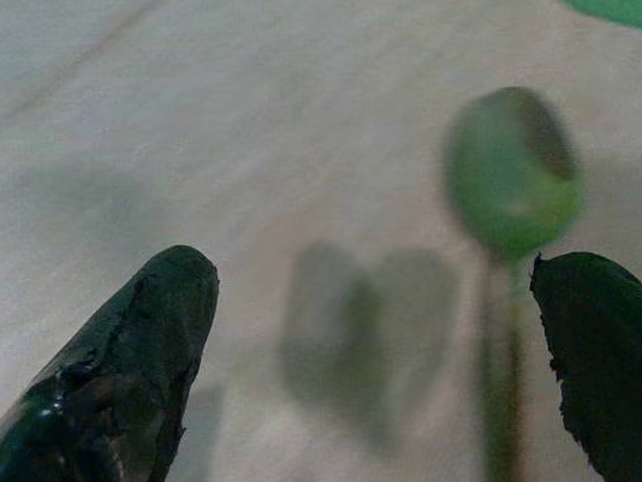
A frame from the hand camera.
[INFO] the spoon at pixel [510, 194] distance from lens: 167 millimeters
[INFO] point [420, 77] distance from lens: 204 millimeters
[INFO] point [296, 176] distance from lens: 185 millimeters
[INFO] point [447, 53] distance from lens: 209 millimeters
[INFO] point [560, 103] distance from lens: 186 millimeters
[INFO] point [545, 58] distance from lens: 200 millimeters
